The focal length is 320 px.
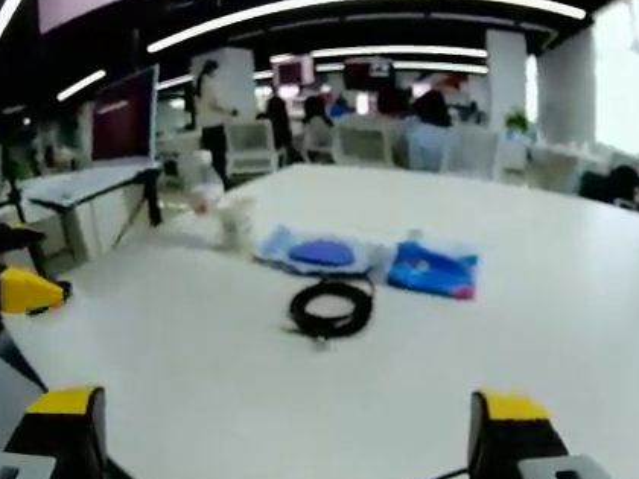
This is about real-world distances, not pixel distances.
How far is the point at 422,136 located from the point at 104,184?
1.937m

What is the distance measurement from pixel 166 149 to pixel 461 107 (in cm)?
486.7

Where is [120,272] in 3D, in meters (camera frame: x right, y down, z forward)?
(-0.355, 0.058, 0.500)

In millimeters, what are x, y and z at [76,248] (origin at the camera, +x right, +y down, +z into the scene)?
(-1597, 46, 1701)

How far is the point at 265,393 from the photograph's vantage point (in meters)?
0.279

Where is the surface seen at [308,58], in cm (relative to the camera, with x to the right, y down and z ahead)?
(-7.7, -199.8, 316.6)

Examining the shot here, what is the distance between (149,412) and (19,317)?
1.185 feet

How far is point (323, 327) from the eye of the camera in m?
0.354

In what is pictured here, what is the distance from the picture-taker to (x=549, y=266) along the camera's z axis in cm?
47.6

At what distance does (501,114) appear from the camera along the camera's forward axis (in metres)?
4.611

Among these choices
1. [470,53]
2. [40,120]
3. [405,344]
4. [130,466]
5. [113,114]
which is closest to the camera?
[130,466]

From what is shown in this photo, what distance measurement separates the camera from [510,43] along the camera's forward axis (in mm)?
4086

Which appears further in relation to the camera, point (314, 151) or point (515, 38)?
point (515, 38)

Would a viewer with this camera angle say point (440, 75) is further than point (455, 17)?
Yes

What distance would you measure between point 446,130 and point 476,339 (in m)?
1.912

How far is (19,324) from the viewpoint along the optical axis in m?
0.337

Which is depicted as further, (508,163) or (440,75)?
(440,75)

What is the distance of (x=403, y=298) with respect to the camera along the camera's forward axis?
42.1 centimetres

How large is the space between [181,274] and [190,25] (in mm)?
5166

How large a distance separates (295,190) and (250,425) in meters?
0.763

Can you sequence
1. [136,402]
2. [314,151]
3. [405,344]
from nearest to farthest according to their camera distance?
[136,402] → [405,344] → [314,151]

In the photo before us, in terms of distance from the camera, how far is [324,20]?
4.521 meters

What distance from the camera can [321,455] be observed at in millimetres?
216
